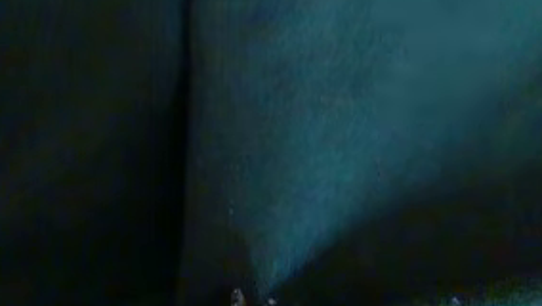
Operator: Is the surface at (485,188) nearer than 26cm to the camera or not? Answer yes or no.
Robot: Yes
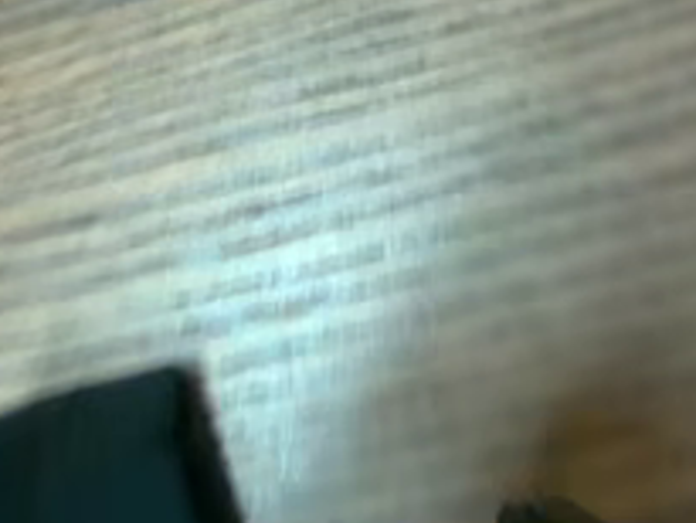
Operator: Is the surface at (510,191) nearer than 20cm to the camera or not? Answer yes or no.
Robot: Yes
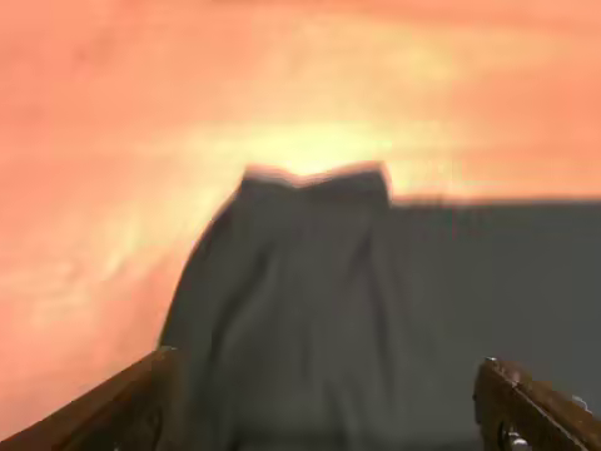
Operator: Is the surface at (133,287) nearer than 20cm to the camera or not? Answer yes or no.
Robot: No
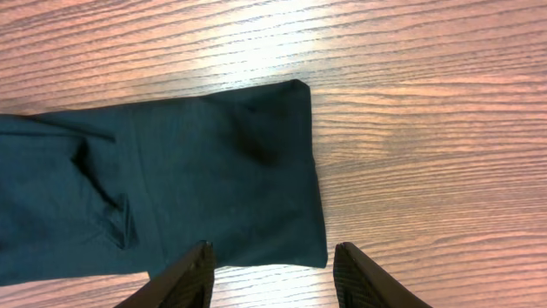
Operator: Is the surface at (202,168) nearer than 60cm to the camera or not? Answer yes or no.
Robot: Yes
